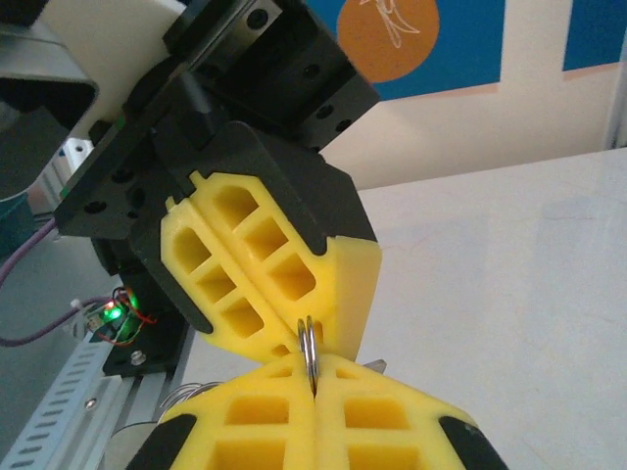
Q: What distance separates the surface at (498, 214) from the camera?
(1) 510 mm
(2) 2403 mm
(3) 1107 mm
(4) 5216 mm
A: 1
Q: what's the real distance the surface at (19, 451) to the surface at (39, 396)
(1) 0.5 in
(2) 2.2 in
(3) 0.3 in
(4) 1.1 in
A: 2
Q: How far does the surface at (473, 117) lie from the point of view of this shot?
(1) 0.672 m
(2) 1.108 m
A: 1
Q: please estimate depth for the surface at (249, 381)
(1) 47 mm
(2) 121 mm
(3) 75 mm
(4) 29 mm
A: 3
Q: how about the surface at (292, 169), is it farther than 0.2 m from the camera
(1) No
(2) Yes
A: 1
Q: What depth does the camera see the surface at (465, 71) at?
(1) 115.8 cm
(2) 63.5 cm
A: 2
